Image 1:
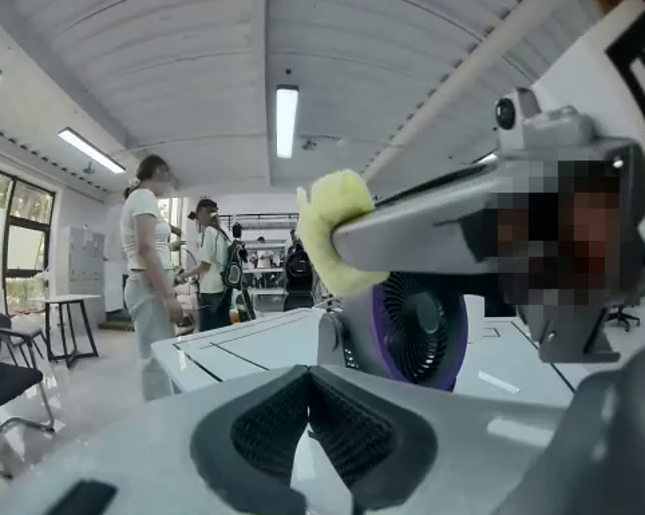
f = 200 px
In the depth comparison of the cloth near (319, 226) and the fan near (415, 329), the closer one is the cloth.
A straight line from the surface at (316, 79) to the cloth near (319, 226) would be 8 ft long.
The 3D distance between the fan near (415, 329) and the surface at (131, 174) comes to 15 ft.
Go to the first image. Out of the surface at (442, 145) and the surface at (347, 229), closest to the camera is the surface at (347, 229).
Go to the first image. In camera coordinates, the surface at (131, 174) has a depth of 9 ft.
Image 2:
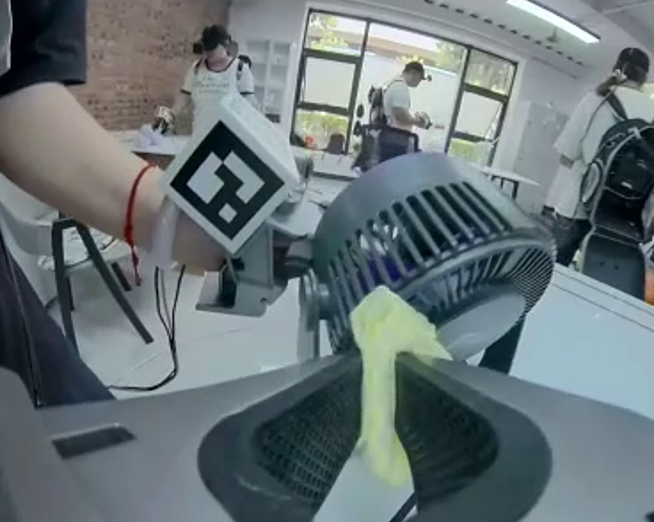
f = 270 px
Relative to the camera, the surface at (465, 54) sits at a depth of 10 ft.
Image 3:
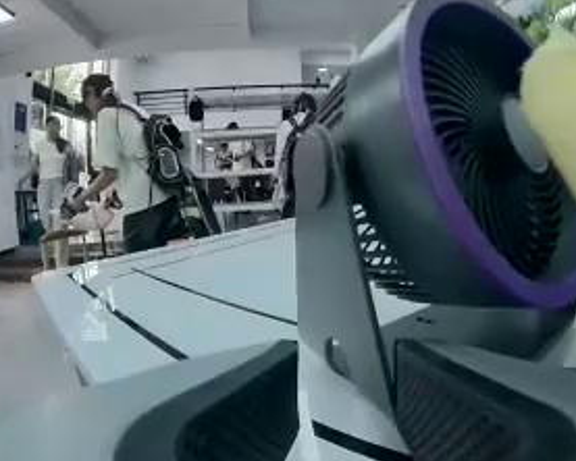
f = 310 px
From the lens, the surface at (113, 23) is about 10 ft away.
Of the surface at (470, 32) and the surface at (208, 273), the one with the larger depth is the surface at (208, 273).
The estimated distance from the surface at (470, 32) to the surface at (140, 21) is 14 ft.
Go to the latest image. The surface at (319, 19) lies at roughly 11 ft from the camera.
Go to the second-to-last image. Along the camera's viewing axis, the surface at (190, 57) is 9 ft out.
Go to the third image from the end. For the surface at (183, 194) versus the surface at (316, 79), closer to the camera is the surface at (316, 79).
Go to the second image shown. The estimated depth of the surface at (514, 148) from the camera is 11 ft.
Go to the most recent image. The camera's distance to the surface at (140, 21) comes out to 10 ft.
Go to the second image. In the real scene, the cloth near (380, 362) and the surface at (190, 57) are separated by 13 ft, point to point.
